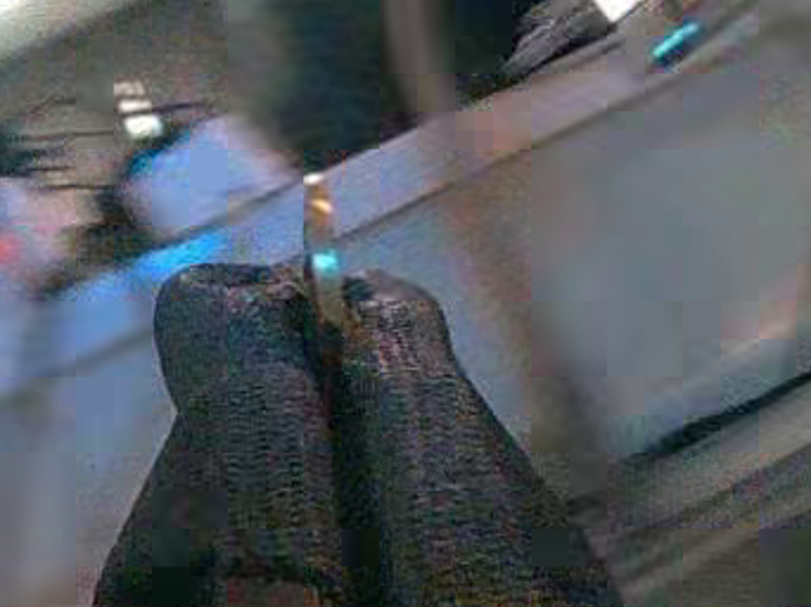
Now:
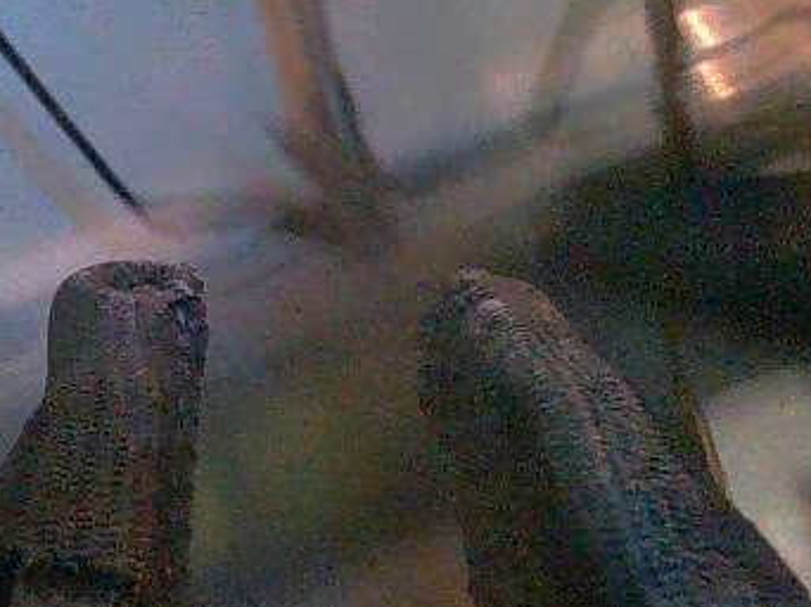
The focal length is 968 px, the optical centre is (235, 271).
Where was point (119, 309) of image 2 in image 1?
on the gripper
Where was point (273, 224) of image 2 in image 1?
hidden
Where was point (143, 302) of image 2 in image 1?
on the gripper
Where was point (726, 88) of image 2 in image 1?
out of view
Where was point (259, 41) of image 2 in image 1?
[487, 330]
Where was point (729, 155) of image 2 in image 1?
out of view
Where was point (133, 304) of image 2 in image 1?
on the gripper
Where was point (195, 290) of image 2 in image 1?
on the gripper
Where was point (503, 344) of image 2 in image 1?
on the gripper
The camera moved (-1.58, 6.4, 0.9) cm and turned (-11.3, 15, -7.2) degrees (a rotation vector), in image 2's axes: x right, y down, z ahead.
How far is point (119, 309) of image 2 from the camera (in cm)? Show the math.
Same point in image 1: it moves with the camera, so can't triangulate
Depth ≈ 9.2 cm
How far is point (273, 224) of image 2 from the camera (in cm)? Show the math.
Same point in image 1: hidden, so can't triangulate
Depth ≈ 56.6 cm
